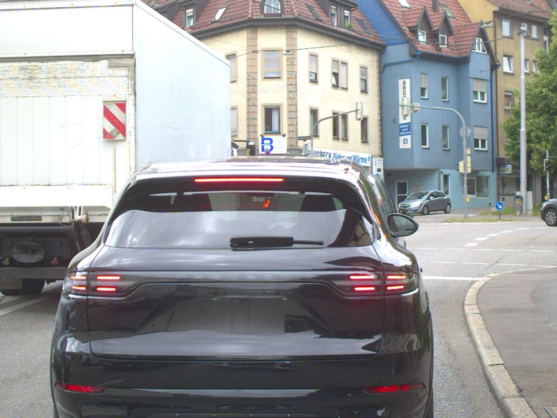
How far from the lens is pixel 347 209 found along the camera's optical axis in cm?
563

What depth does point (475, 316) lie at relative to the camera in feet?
42.0

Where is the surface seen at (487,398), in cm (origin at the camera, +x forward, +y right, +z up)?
(844, 147, -133)

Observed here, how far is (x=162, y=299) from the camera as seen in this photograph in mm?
5697

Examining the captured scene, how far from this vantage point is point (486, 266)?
21.1 m

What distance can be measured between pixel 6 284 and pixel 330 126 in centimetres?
5716

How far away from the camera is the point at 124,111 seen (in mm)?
13112

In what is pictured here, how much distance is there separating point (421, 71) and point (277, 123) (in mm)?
10631

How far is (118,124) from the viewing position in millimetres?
13107

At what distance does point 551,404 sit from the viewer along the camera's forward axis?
25.6ft

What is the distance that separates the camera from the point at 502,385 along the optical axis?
27.7 feet

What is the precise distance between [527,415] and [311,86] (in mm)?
62809

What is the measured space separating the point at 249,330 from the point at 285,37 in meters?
64.4

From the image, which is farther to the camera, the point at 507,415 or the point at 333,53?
the point at 333,53

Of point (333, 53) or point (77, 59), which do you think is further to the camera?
point (333, 53)

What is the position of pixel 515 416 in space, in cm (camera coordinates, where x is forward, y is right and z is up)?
(765, 152, -132)

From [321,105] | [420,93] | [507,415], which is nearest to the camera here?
[507,415]

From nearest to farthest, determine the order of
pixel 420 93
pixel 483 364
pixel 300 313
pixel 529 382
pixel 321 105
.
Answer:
1. pixel 300 313
2. pixel 529 382
3. pixel 483 364
4. pixel 321 105
5. pixel 420 93

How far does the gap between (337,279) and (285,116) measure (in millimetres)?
64059

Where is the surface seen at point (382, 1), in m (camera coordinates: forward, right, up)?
(79.22, 6.91, 13.69)

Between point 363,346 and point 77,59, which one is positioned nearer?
point 363,346

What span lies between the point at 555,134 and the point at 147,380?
60.9 metres

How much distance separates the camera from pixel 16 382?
29.3 feet
